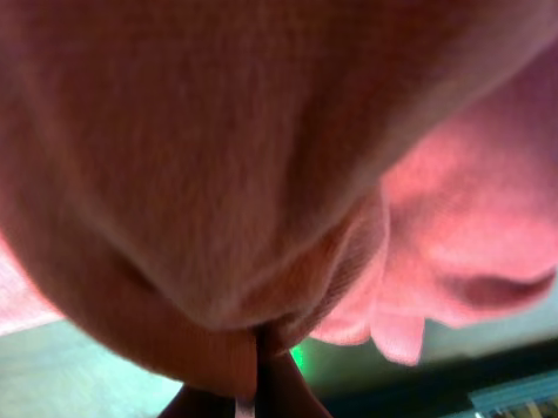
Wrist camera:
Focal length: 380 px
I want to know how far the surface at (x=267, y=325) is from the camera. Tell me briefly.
Depth: 7.9 centimeters.
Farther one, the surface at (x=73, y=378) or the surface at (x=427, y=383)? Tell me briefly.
Looks like the surface at (x=427, y=383).
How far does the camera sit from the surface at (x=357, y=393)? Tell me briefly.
About 26.3 centimeters from the camera.
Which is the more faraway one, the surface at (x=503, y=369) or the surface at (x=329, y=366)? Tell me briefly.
That's the surface at (x=503, y=369).
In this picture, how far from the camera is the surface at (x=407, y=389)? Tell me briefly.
It's about 27.9 centimeters away.
